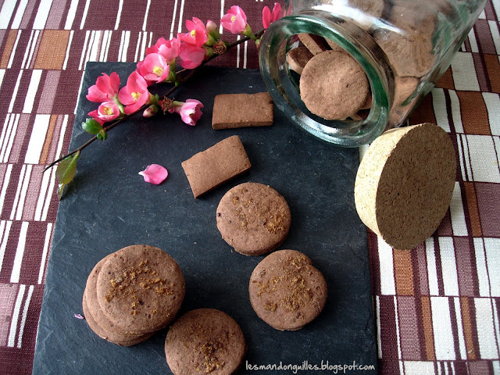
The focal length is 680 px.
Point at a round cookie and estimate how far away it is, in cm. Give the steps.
Position in the image: (140, 288)
Endpoints: (114, 253), (166, 325)
Size in pixels = sqrt((166 - 114)**2 + (325 - 253)**2) = 89 px
True size ~ 5.8 cm
Distance = focal length * true size / size in pixels = 680 * 5.8 / 89 = 44.3 cm
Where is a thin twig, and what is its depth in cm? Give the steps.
Position in the image: (145, 106)
Endpoints: (44, 170), (262, 30)
Size in pixels = sqrt((262 - 44)**2 + (170 - 30)**2) = 259 px
True size ~ 20.7 cm
Distance = focal length * true size / size in pixels = 680 * 20.7 / 259 = 54.3 cm
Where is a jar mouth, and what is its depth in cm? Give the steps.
Position in the image: (291, 87)
Endpoints: (270, 25), (381, 131)
Size in pixels = sqrt((381 - 270)**2 + (131 - 25)**2) = 153 px
True size ~ 11.0 cm
Distance = focal length * true size / size in pixels = 680 * 11.0 / 153 = 48.9 cm
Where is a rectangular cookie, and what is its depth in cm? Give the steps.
Position in the image: (216, 165)
Endpoints: (189, 181), (244, 148)
Size in pixels = sqrt((244 - 189)**2 + (181 - 148)**2) = 64 px
True size ~ 4.8 cm
Distance = focal length * true size / size in pixels = 680 * 4.8 / 64 = 51.0 cm
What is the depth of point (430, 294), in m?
0.498
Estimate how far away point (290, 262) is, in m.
0.478
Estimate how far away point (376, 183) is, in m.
0.460
